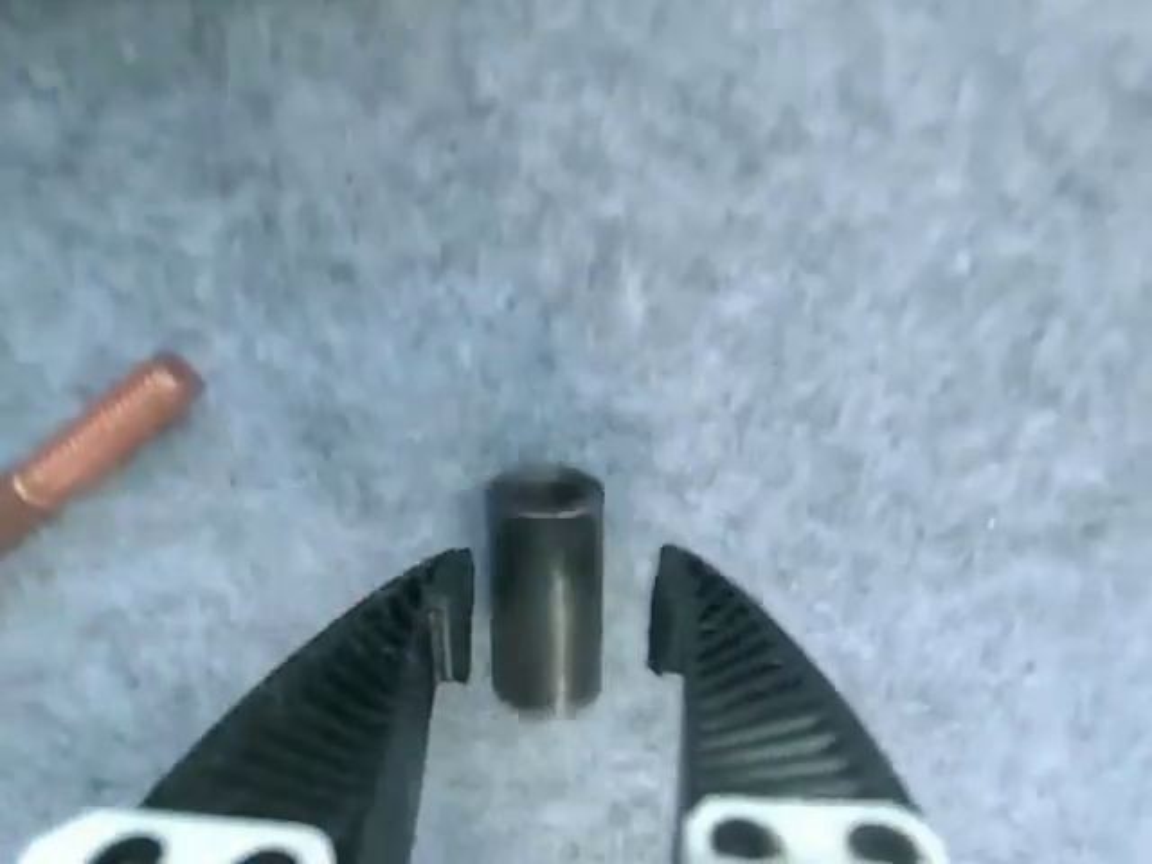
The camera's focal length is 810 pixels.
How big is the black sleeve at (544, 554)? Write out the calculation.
Real size: about 3.6 cm
Opposite edges: (544, 468), (544, 713)
Size in pixels = 713 - 468 = 245 px
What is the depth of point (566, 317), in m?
0.125
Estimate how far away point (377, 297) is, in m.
0.125
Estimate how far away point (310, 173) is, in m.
0.120
